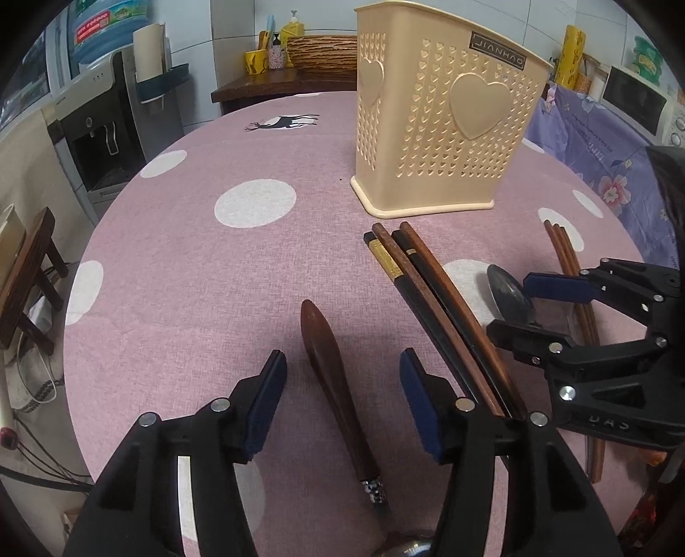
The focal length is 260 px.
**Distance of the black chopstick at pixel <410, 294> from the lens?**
around 14.8 centimeters

